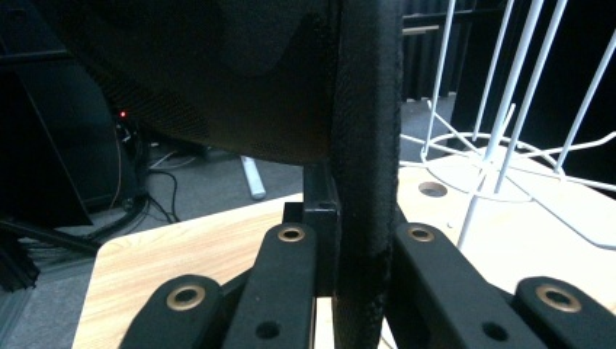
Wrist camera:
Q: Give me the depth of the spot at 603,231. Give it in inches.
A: 17.8
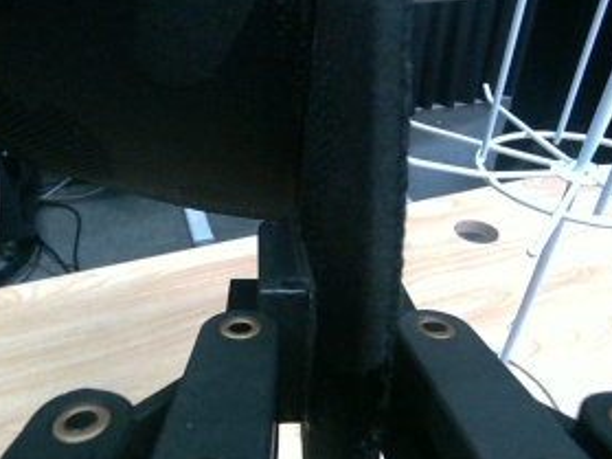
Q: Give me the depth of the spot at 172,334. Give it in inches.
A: 16.3
